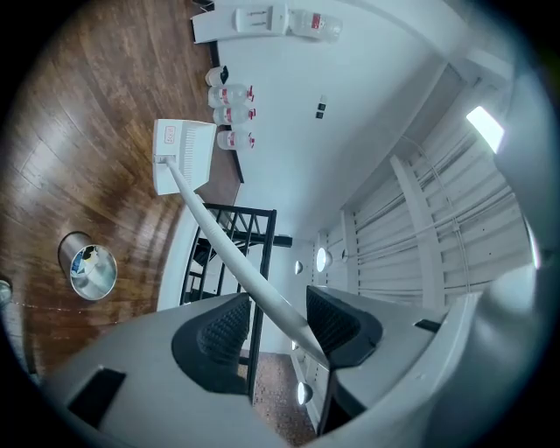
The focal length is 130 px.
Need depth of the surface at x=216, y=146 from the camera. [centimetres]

About 161.2 cm from the camera.

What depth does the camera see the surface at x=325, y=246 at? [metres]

About 4.738 m.

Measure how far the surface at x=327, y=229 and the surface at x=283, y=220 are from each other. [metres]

Roughly 1.643 m in a straight line.

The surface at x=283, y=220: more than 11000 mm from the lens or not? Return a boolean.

False

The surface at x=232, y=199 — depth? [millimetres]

Depth: 2613 mm.

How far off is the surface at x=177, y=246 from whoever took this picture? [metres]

1.095 m or so.

